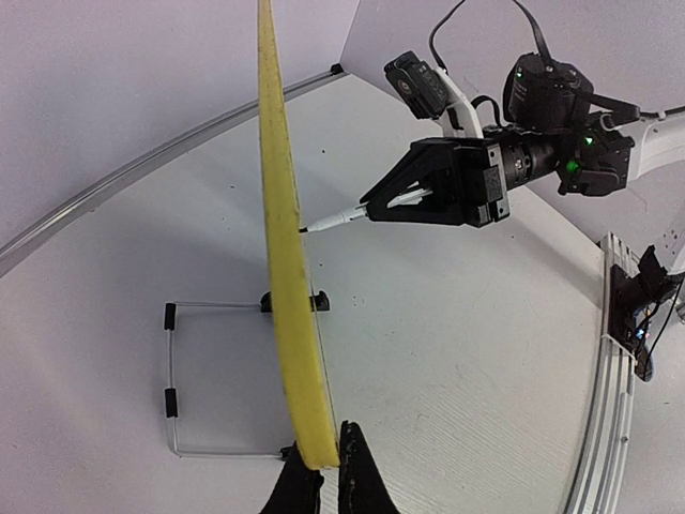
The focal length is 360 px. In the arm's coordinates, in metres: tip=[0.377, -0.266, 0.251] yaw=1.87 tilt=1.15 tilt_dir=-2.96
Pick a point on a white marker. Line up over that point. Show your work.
White marker: at (355, 213)
Where the gripper would land: (264, 479)
Error right in the image ≈ 0.039 m
Error up in the image ≈ 0.180 m
Image right, in the arm's axes = (cos(yaw), sin(yaw)) = (cos(1.87), sin(1.87)) = (-0.295, 0.956)
Image up, in the arm's axes = (-sin(yaw), cos(yaw)) = (-0.956, -0.295)
Move = error right × image right + error up × image up = 0.039 × (-0.295, 0.956) + 0.180 × (-0.956, -0.295) = (-0.184, -0.016) m
Target = tip + move = (0.377, -0.266) + (-0.184, -0.016) = (0.193, -0.282) m
Distance to move = √((-0.184)² + (-0.016)²) = 0.185 m
Lined up to begin with (within 0.02 m)? 0.185 ≥ 0.02, so no
